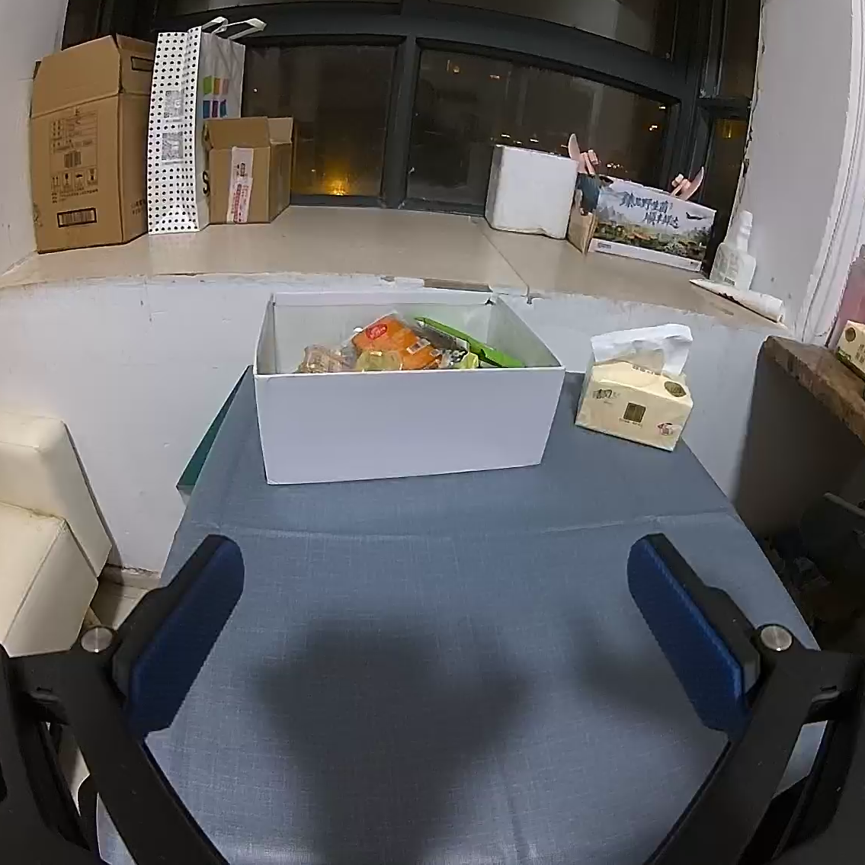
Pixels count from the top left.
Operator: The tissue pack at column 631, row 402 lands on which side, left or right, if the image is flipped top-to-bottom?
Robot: right
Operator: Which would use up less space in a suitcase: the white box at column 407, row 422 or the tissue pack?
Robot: the tissue pack
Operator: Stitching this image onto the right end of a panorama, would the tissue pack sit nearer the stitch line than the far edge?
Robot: no
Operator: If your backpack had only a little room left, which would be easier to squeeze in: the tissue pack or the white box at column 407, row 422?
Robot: the tissue pack
